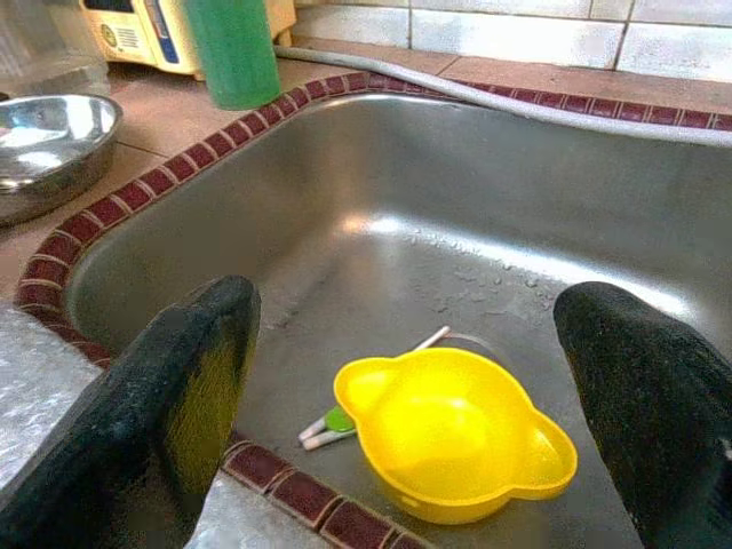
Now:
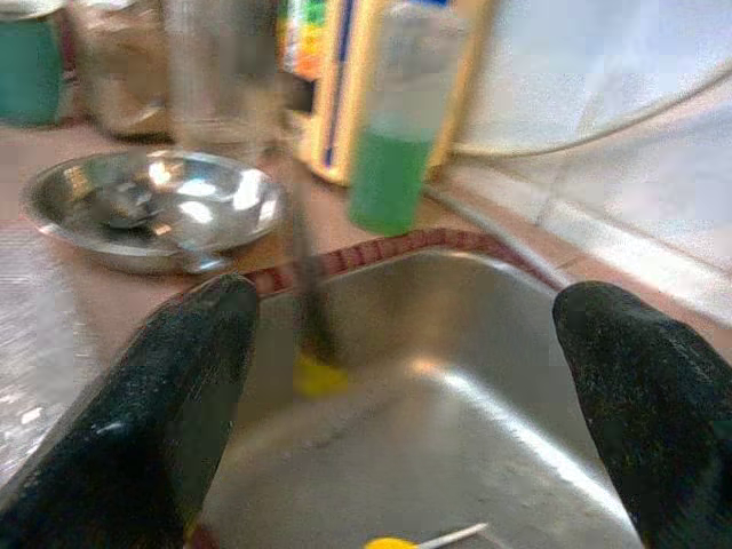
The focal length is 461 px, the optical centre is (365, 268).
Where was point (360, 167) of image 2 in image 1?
[202, 43]
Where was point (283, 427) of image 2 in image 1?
hidden
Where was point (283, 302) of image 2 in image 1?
[173, 202]
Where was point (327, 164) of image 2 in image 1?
[172, 58]
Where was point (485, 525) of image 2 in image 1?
[448, 327]
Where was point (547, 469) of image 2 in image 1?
[492, 264]
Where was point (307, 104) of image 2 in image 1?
[123, 0]
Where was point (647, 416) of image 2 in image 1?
on the gripper
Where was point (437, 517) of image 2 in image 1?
[405, 339]
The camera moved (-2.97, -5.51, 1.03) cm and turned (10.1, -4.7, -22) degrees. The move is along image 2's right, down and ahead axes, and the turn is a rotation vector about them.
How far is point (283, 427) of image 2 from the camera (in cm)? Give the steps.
Same point in image 1: hidden, so can't triangulate
Depth by eye ~ 37.3 cm
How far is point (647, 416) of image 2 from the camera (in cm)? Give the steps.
Same point in image 1: it moves with the camera, so can't triangulate
Depth by eye ~ 6.9 cm
